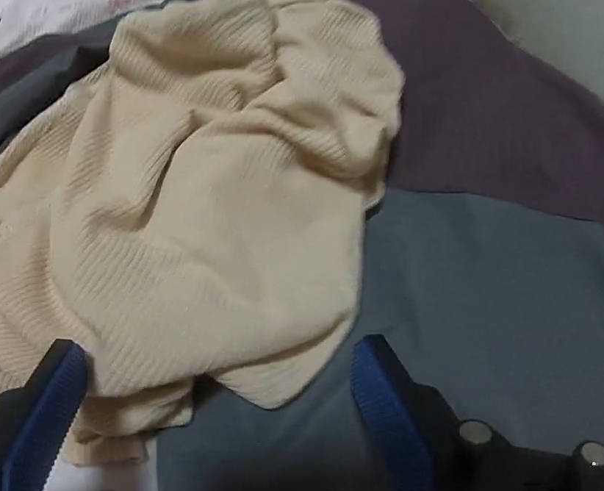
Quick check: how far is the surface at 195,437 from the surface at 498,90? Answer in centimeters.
20.7 cm
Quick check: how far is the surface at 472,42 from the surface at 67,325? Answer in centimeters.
23.1 cm
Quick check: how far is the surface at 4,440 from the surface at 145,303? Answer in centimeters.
6.2 cm
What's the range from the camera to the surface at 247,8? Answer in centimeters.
16.4 cm
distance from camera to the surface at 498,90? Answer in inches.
8.2 in
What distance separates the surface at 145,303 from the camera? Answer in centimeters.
12.2 cm
